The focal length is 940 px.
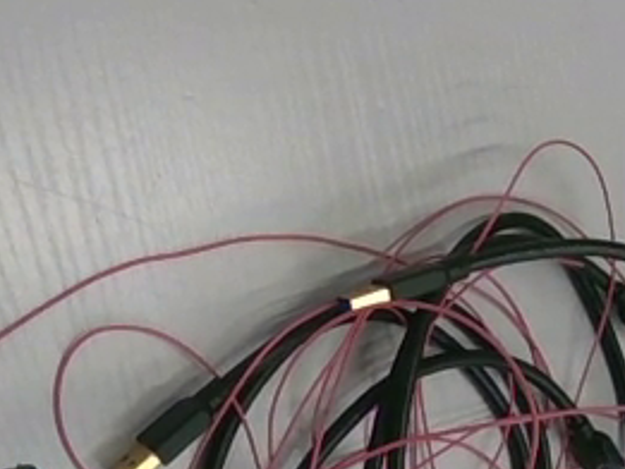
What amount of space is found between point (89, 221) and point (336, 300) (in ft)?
0.24

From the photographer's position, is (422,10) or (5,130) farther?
(422,10)

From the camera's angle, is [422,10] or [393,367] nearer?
[393,367]

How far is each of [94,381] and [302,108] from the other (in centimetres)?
9.9

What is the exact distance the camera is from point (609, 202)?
34.7 cm

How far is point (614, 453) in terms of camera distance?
338 mm

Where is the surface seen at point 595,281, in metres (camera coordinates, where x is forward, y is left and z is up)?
(0.342, -0.103, -0.017)

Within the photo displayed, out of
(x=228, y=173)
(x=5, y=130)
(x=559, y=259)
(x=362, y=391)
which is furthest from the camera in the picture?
(x=559, y=259)

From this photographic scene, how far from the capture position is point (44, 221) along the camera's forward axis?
0.24 meters

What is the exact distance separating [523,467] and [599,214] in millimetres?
97

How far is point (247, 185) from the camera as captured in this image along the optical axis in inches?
10.68

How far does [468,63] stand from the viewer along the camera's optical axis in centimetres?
31.3

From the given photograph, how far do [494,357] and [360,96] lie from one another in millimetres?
95

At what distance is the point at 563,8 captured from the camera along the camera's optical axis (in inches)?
13.18

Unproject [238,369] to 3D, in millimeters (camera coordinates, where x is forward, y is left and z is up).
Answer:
(261, 21, -38)

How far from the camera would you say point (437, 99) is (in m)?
0.31

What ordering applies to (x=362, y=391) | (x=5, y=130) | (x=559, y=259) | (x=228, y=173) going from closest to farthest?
(x=5, y=130) → (x=228, y=173) → (x=362, y=391) → (x=559, y=259)

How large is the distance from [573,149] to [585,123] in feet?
0.04

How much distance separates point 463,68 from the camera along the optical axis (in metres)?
0.31

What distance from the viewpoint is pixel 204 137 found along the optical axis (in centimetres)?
26.5

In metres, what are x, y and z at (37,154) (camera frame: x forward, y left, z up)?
(0.241, 0.069, 0.019)

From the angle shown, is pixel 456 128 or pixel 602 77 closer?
pixel 456 128

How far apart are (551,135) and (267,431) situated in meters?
0.15
